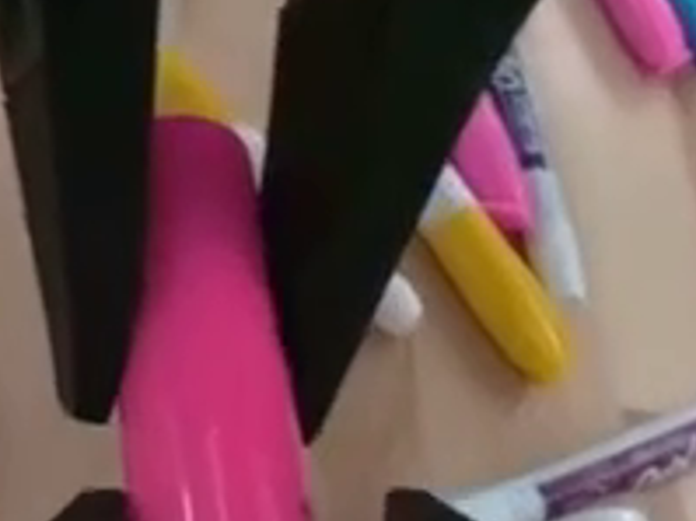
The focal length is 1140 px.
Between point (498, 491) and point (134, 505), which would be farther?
point (498, 491)

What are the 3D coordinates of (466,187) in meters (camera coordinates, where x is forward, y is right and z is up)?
(0.237, 0.023, 0.014)

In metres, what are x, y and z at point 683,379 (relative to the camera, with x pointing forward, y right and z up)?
(0.242, 0.066, -0.025)

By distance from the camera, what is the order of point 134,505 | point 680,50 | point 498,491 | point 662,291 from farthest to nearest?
1. point 680,50
2. point 662,291
3. point 498,491
4. point 134,505

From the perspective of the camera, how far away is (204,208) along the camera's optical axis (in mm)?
119

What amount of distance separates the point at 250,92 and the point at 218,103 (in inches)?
0.66

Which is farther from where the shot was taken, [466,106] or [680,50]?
[680,50]

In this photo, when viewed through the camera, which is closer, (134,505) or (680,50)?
(134,505)

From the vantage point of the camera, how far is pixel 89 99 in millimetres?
102

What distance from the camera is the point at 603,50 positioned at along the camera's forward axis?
294mm

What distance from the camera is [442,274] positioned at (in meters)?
0.23

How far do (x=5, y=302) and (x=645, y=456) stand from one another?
11.9 centimetres

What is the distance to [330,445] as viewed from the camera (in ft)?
0.65

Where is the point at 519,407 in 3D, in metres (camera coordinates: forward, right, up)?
(0.221, 0.031, -0.028)

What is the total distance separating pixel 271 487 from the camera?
0.10 meters

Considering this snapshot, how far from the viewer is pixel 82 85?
101 millimetres

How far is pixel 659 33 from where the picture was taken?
0.29m

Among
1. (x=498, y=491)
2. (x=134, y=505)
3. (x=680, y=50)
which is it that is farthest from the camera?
(x=680, y=50)

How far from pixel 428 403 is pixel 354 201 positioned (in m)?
0.11

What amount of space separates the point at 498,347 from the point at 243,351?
0.13 metres

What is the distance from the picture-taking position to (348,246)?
114 millimetres

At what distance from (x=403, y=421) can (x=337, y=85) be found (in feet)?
0.34
